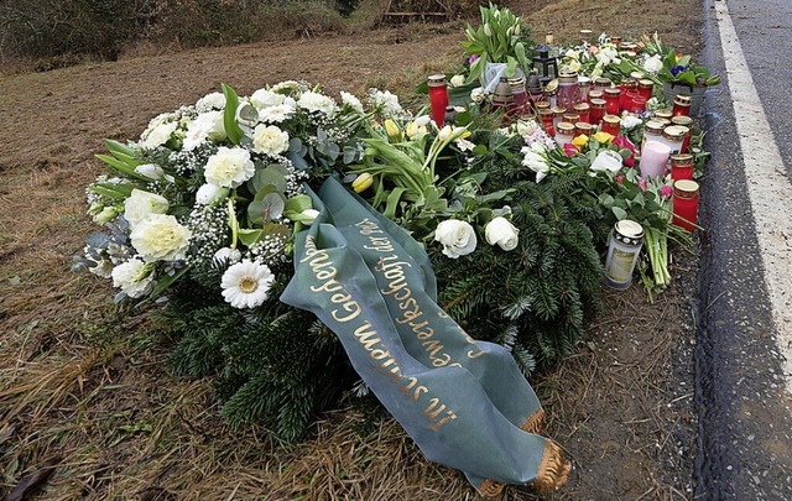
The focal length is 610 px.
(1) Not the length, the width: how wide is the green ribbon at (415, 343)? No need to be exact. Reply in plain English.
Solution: About 14cm across.
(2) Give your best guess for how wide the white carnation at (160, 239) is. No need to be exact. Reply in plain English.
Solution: Something like 7cm.
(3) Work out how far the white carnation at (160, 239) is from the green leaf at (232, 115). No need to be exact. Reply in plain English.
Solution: My estimate is 27cm.
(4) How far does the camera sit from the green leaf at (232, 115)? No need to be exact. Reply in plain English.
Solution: It's 104cm away.
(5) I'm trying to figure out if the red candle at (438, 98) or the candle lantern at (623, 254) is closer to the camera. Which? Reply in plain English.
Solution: The closer one is the candle lantern.
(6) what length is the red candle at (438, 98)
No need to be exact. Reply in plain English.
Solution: Maybe 13cm.
